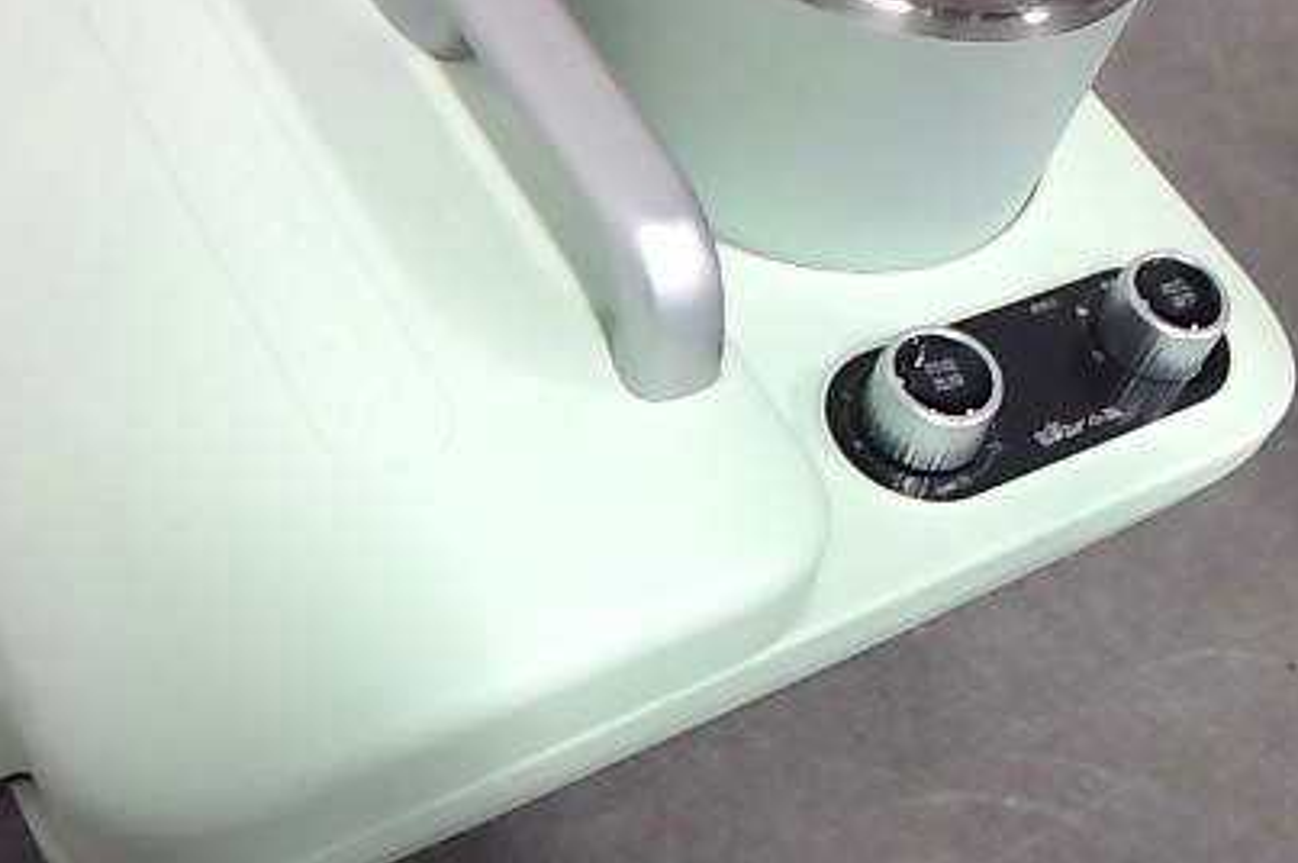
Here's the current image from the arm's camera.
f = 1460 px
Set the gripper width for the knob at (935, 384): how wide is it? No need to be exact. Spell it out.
three centimetres

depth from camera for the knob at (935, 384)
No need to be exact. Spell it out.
thirty-seven centimetres

